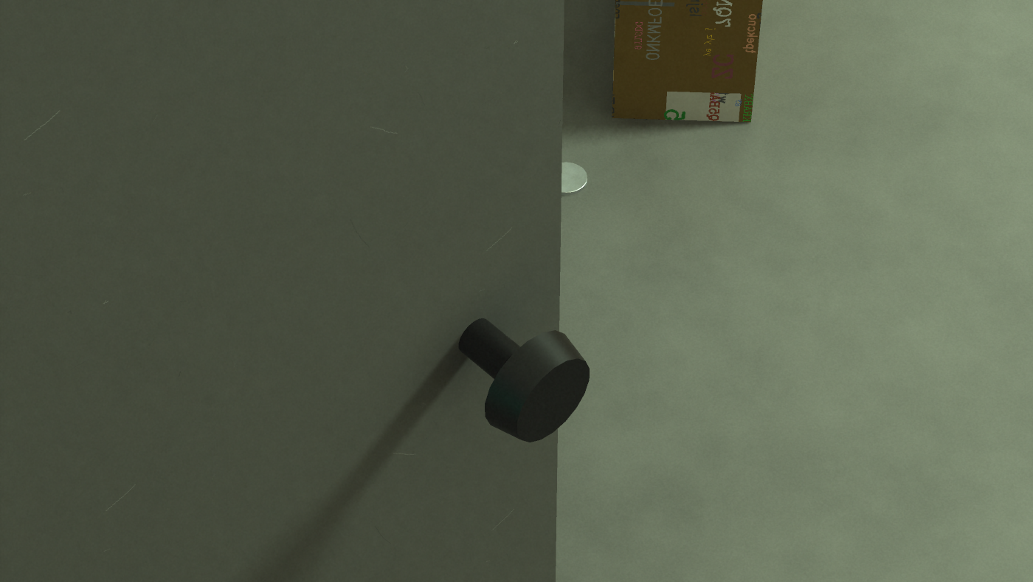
Question: Let me know the depth of the spot at pixel (569,156). A rough figure will do. Write numbers in words.
Answer: One hundred two centimetres.

Question: Camera-to-spot at pixel (683,39) range? A rough figure will do. Write numbers in words.
Answer: Ninety-nine centimetres.

Question: Quick sanity check: the spot at pixel (1028,130) more than 200 centimetres out from the camera? Answer yes or no.
Answer: No.

Question: For this image, determine the depth of the spot at pixel (410,397). A rough figure will do. Write numbers in words.
Answer: Fifty-seven centimetres.

Question: What distance is the spot at pixel (740,91) from the camera at? A rough figure will do. Write numbers in words.
Answer: One hundred one centimetres.

Question: In this image, which is closer: the spot at pixel (156,35) or the spot at pixel (634,59)?
Answer: The spot at pixel (156,35).

